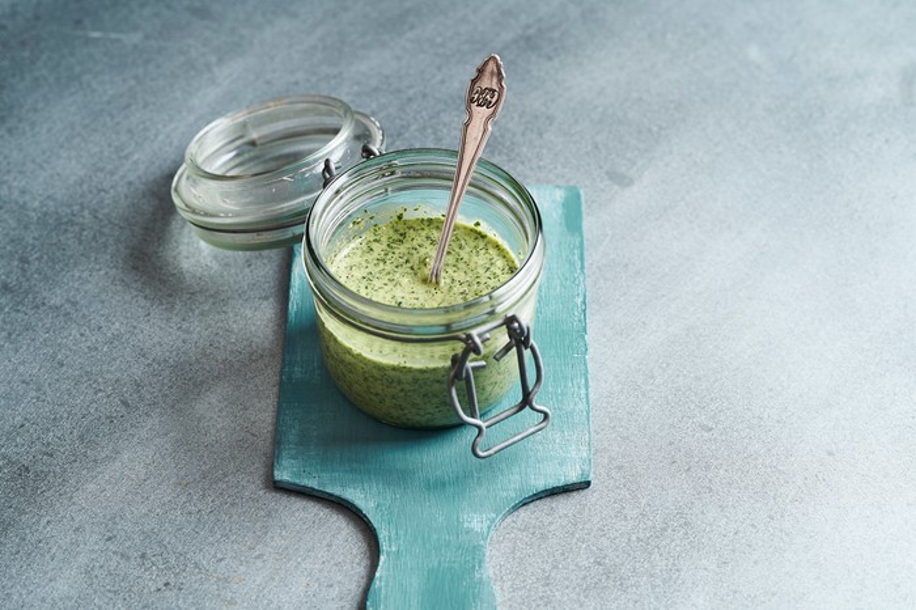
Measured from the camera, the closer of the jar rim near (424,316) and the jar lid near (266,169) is the jar rim.
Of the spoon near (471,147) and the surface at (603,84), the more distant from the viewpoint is the surface at (603,84).
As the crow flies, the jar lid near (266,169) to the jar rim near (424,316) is 20 centimetres.
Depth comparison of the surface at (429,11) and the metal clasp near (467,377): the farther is the surface at (429,11).
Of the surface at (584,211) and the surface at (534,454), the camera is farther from the surface at (584,211).
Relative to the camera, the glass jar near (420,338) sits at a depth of 66 centimetres.
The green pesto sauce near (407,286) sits 70 centimetres from the camera.
